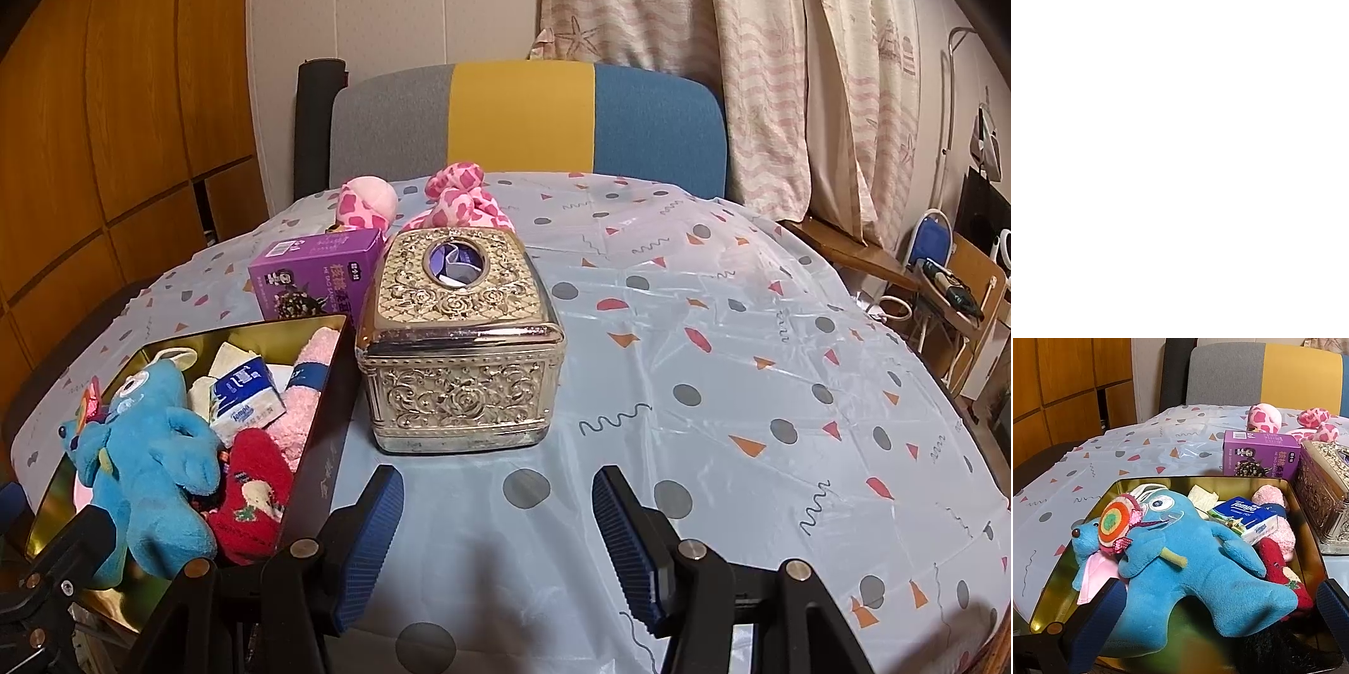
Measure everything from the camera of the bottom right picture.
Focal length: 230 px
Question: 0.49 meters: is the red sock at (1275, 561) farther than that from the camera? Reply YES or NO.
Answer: NO.

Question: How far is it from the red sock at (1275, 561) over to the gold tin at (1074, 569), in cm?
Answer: 23 centimeters.

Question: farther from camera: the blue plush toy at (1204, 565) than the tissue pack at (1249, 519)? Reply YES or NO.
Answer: NO.

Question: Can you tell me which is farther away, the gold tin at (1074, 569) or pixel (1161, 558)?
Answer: The gold tin at (1074, 569).

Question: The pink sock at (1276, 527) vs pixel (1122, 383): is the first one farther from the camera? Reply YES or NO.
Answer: NO.

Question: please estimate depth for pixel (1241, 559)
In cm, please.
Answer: 18 centimeters.

